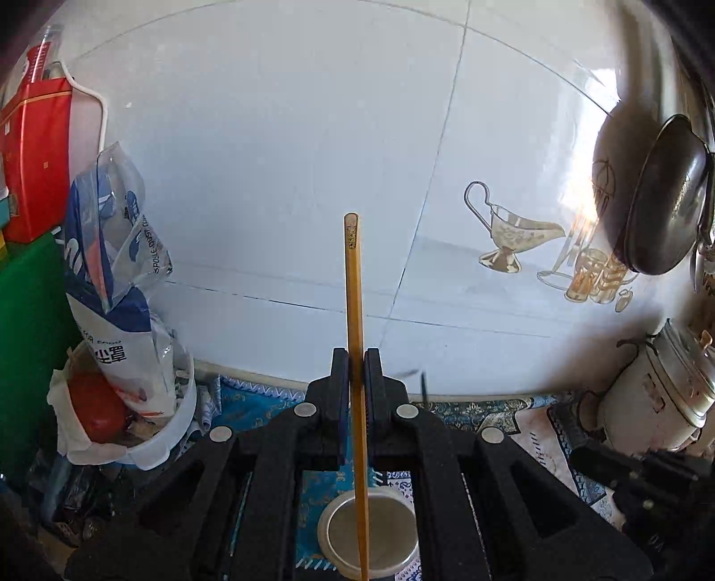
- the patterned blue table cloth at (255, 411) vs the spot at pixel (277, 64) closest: the spot at pixel (277, 64)
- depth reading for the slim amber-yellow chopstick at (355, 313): 12.9 centimeters
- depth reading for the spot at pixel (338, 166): 20.8 centimeters
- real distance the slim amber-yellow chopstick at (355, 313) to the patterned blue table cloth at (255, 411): 30.1 centimeters
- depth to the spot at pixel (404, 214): 23.1 centimeters
